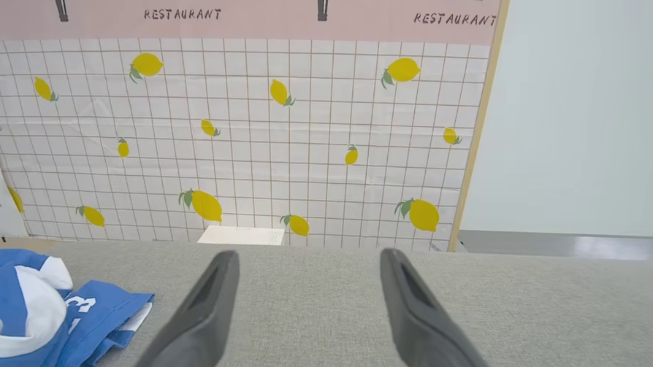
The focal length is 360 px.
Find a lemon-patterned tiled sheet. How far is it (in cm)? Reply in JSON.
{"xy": [167, 136], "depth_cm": 90.2}
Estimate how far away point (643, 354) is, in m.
0.286
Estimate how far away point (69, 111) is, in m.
0.894
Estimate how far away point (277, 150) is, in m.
0.899
